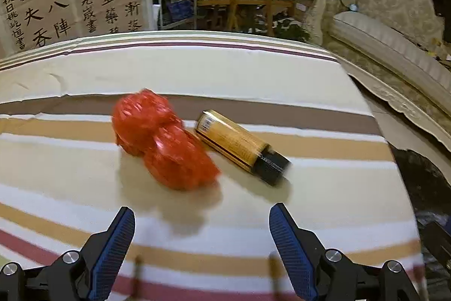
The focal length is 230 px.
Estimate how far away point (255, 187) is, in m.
0.153
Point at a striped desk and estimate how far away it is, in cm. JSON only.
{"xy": [48, 199], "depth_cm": 14.5}
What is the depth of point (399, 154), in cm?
95.6
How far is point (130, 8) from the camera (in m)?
0.839
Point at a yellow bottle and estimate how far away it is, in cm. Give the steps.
Pixel: (241, 143)
Edges: (197, 119), (283, 174)
Apparent span = √((283 − 197)² + (174 − 119)²) = 102 px
Actual span ≈ 7.2 cm
Depth = focal length × actual span ÷ apparent span = 230 × 7.2 ÷ 102 = 16.2 cm
